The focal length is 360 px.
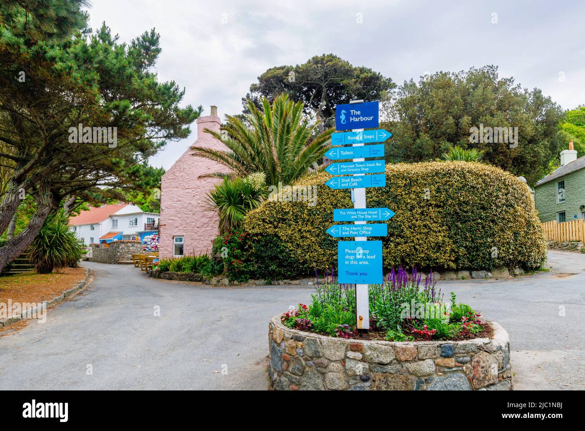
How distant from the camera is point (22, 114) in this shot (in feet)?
33.7

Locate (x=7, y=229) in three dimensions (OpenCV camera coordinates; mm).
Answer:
(-18344, 927, 23469)

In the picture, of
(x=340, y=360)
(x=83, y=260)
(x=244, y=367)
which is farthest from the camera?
(x=83, y=260)

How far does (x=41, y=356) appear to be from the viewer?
5.74 m

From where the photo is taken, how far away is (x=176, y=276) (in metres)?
16.3

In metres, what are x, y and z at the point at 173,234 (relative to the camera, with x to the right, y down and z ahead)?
(-6.51, 1.03, 19.86)

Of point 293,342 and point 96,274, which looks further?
point 96,274

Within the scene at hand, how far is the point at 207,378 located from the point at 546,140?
24418 mm

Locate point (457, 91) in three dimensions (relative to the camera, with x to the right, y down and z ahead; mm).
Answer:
(9991, -7524, 22094)

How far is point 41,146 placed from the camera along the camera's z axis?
447 inches

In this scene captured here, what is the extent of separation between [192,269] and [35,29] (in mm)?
10583

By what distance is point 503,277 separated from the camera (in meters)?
11.5

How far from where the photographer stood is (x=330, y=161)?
1742 centimetres

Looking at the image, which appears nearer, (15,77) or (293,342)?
(293,342)

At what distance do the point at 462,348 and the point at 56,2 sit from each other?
8881 millimetres

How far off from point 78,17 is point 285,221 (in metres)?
7.82

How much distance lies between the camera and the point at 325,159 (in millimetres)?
19984

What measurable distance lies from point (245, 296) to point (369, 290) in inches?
233

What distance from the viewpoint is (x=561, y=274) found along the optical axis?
1173 cm

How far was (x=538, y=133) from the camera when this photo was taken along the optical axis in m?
21.2

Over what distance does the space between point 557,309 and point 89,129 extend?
42.1ft

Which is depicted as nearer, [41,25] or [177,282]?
[41,25]

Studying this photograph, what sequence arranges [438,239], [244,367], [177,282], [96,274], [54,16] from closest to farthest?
[244,367]
[54,16]
[438,239]
[177,282]
[96,274]
